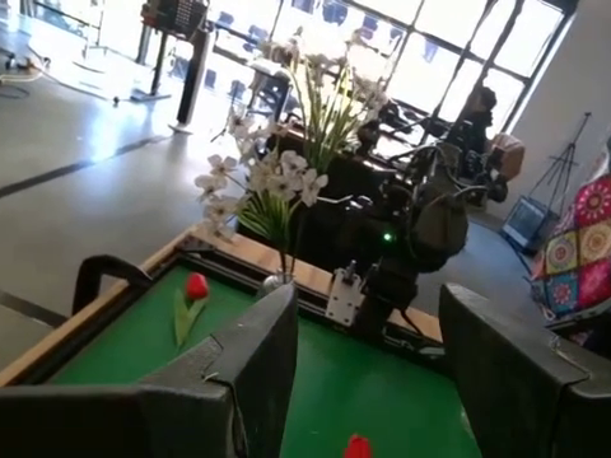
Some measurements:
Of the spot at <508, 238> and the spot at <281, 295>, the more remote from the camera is the spot at <508, 238>.
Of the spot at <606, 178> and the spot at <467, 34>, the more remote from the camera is the spot at <467, 34>.
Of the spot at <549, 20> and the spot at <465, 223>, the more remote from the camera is the spot at <549, 20>.
